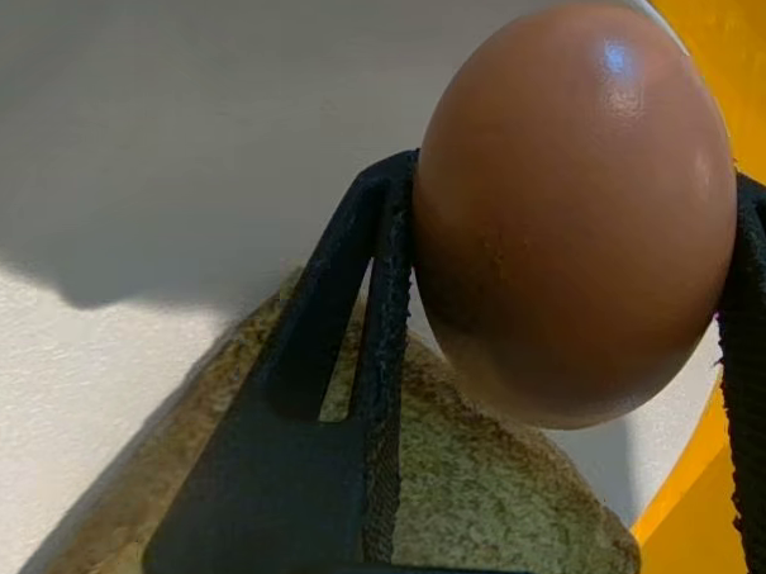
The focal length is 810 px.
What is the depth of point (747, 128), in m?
0.20
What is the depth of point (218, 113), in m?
0.12
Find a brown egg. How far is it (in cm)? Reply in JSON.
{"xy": [575, 172], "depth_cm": 9.5}
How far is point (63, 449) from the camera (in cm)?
13.2
